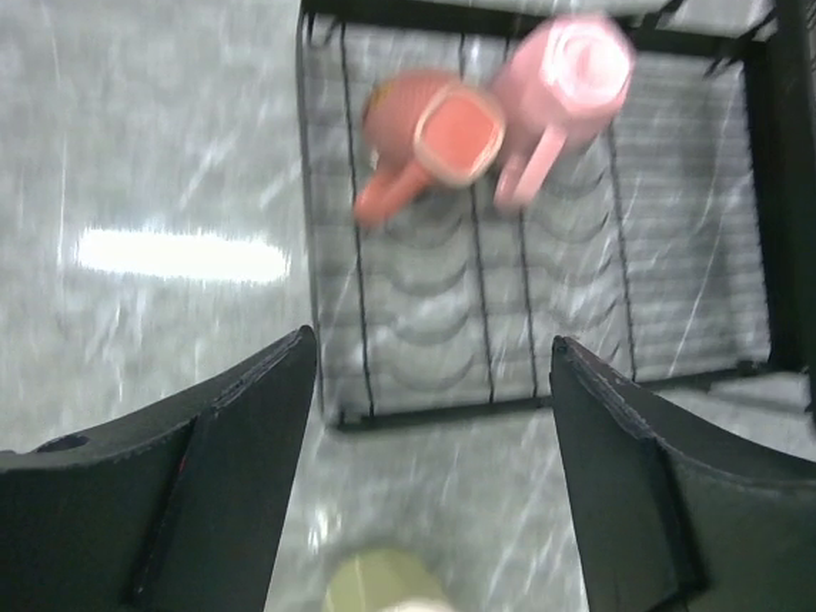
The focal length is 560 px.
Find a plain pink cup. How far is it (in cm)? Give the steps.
Position in the image: (562, 86)
Edge pixels: (505, 65), (584, 143)
Size in pixels = √((584 - 505)² + (143 - 65)²) = 111 px
True size ≈ 7.1 cm
Distance from the camera = focal length × true size / size in pixels = 560 × 7.1 / 111 = 35.8 cm
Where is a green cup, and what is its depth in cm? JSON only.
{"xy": [381, 582], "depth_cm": 32.9}
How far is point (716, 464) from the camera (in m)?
0.070
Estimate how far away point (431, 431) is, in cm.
42.4
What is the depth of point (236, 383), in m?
0.103
